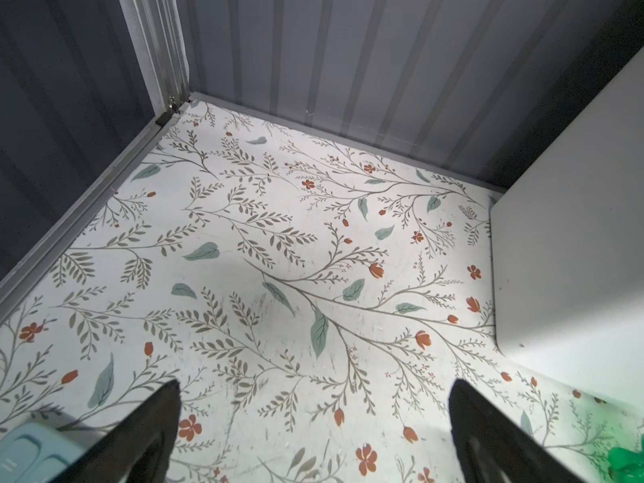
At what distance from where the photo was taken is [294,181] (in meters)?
0.328

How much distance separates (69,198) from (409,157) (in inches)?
17.80

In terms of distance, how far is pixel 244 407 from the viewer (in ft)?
0.651

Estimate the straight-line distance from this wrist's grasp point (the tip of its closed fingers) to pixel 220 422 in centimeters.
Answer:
13.8

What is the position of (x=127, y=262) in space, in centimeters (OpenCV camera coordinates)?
(-17.4, 1.8, 23.6)

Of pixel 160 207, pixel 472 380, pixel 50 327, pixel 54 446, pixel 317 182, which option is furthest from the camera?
pixel 317 182

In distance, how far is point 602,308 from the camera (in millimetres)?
180

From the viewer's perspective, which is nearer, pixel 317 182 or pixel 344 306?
pixel 344 306

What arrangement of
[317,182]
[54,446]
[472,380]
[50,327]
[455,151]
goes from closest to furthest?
[54,446] → [50,327] → [472,380] → [317,182] → [455,151]

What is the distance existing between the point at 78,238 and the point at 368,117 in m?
0.370

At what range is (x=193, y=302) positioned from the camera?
0.755ft

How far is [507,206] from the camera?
0.325 m

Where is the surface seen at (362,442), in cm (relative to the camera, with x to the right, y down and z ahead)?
(3.0, 14.0, 20.3)

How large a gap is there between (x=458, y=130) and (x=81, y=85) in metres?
0.457

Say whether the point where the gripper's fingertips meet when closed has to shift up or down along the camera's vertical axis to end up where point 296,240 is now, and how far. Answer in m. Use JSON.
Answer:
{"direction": "up", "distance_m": 0.051}

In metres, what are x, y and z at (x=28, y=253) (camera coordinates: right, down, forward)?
(-0.301, 0.012, 0.268)

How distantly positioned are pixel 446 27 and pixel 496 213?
0.685 feet

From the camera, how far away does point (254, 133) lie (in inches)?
14.14

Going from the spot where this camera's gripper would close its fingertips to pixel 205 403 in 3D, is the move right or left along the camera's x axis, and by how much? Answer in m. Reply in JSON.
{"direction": "left", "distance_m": 0.081}

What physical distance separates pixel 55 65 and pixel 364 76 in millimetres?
330

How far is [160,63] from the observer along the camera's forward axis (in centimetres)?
36.7

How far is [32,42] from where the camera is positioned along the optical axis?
0.740 ft

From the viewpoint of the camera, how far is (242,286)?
0.246m

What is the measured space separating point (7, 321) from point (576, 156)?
18.78 inches

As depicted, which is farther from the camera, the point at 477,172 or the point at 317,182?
the point at 477,172

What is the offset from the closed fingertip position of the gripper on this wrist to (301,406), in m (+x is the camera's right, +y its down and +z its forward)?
(-0.012, 0.067, 0.113)

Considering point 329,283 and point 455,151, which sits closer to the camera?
point 329,283
